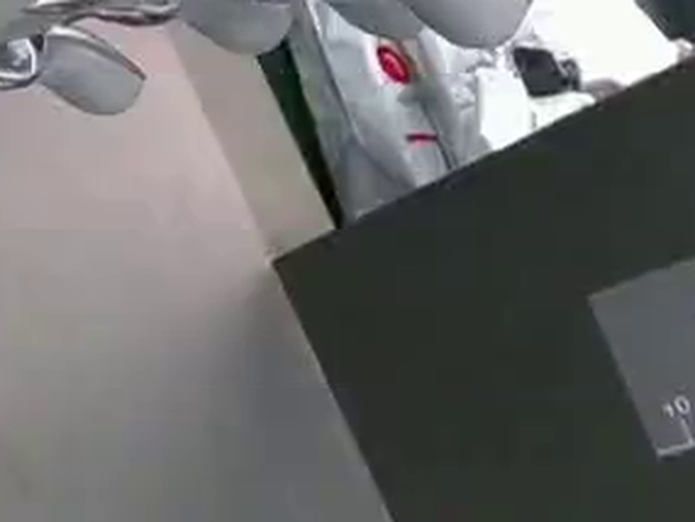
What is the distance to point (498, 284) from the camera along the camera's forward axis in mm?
294

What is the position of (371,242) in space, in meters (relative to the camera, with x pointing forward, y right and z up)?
(0.313, 0.007, 0.005)

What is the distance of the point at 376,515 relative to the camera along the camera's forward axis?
1.065ft

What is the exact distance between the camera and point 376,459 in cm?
32.6

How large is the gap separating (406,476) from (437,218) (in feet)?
0.269

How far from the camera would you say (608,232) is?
0.276 metres

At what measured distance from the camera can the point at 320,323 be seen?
0.328 m

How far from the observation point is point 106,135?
0.298 m

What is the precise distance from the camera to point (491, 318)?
0.297 m

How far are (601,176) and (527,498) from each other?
95 millimetres

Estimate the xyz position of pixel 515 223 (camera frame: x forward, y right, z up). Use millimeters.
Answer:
(289, 45, 10)

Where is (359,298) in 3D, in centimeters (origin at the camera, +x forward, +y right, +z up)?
(31.9, 0.3, -1.2)

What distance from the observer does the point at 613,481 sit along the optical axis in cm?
28.8

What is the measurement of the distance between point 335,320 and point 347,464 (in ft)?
0.148

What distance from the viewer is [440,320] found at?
12.04 inches
